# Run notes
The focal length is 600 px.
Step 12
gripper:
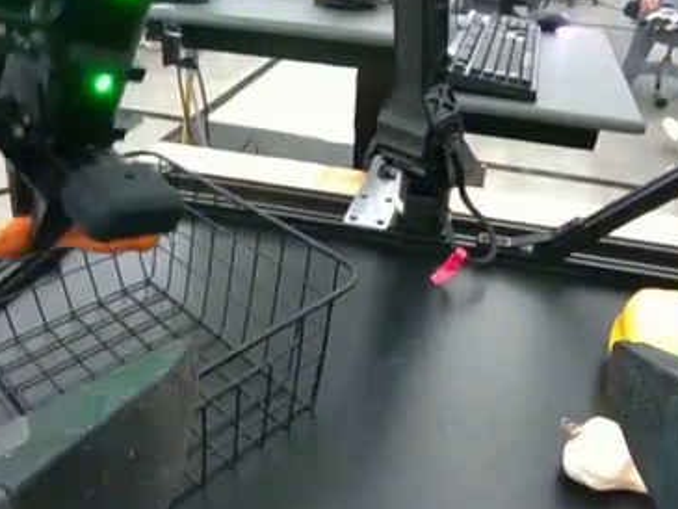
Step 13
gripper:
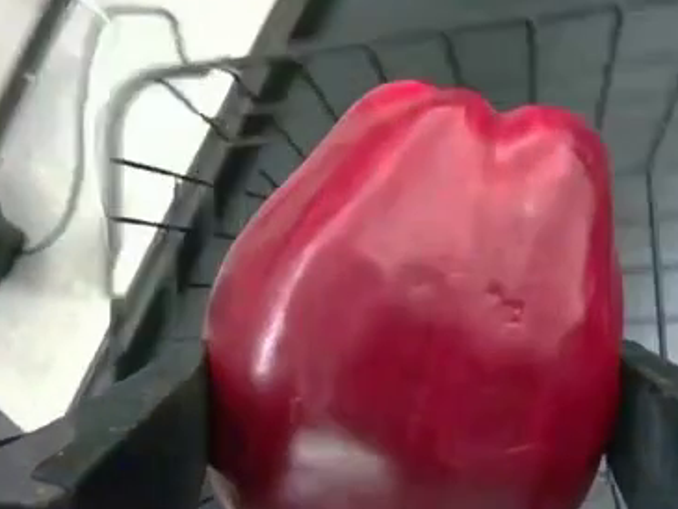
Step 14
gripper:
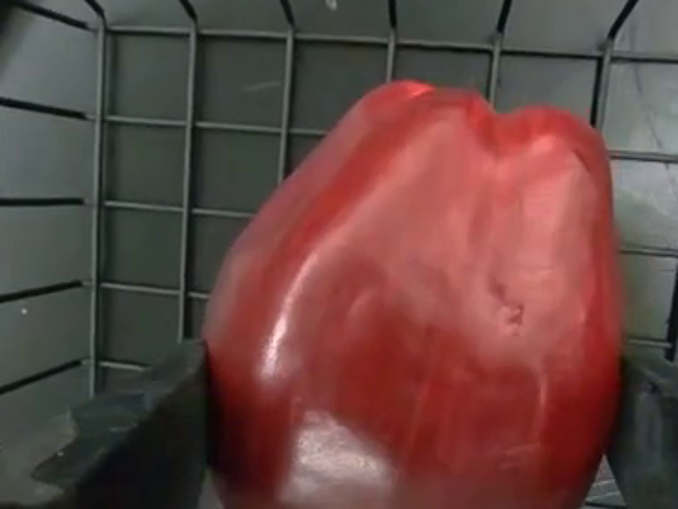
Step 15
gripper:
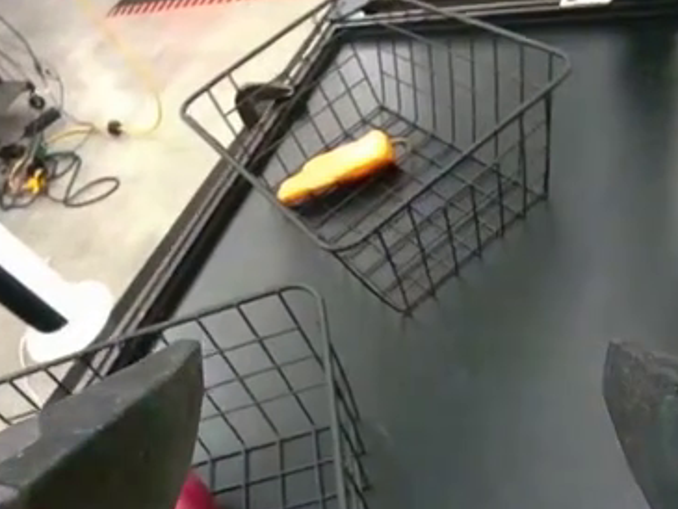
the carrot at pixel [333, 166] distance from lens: 571 millimetres
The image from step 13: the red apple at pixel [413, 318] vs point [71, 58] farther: Point [71, 58]
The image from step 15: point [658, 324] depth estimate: 397 millimetres
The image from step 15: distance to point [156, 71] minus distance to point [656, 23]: 2473 millimetres
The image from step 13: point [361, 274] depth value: 84 millimetres
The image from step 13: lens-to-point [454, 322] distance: 83 millimetres
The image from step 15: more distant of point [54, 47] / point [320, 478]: Point [54, 47]
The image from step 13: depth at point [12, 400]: 1451 millimetres
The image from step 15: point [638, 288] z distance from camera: 418 millimetres
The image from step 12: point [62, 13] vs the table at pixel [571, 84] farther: The table at pixel [571, 84]
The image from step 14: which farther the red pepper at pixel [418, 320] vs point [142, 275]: Point [142, 275]
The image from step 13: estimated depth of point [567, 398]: 84 millimetres
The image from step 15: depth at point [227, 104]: 2621 millimetres
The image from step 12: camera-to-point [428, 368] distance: 508 millimetres
